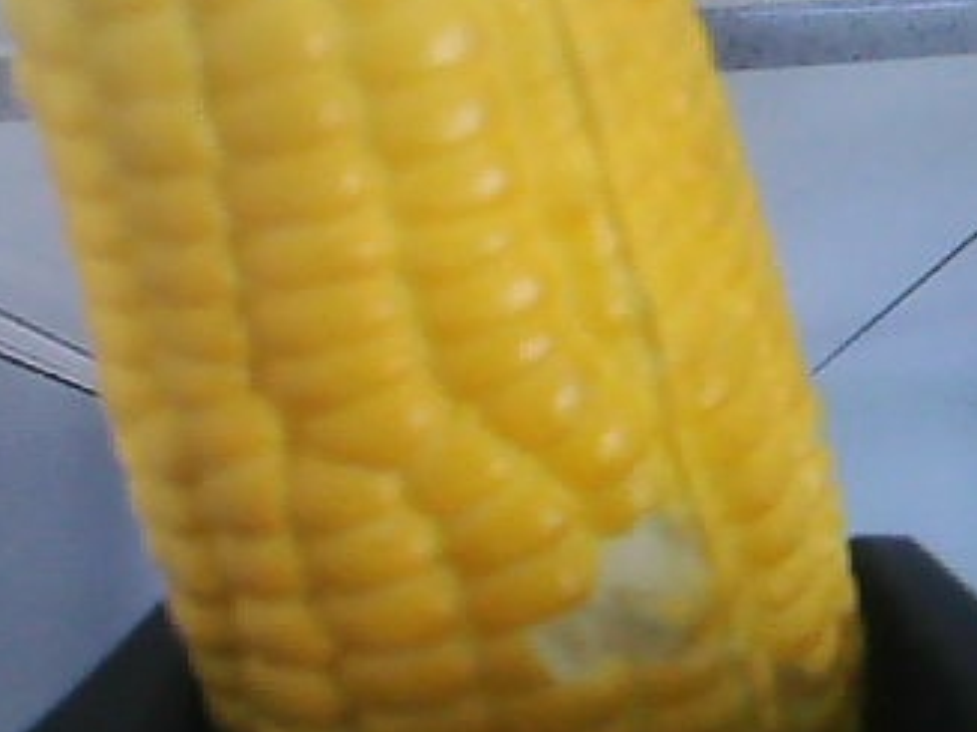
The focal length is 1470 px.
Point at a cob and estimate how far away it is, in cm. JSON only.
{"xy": [461, 404], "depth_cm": 8.3}
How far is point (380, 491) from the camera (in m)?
0.08
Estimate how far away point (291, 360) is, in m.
0.08
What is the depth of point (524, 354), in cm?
8.3
